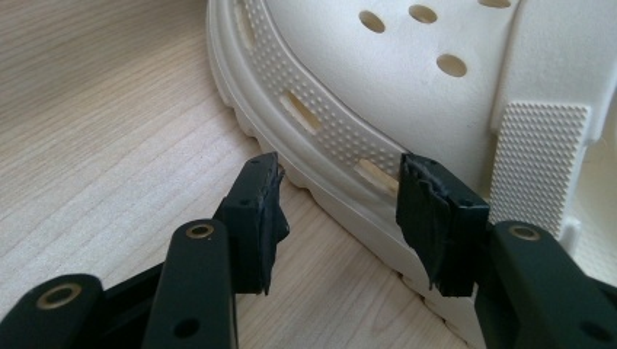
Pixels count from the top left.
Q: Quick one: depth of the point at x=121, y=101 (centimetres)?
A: 12.8 cm
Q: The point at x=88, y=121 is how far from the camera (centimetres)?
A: 12.2 cm
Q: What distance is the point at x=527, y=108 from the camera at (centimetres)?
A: 7.8 cm
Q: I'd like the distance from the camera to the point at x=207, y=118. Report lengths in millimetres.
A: 137 mm
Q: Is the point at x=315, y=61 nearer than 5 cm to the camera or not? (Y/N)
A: N
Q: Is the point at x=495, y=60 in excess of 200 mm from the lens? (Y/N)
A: N
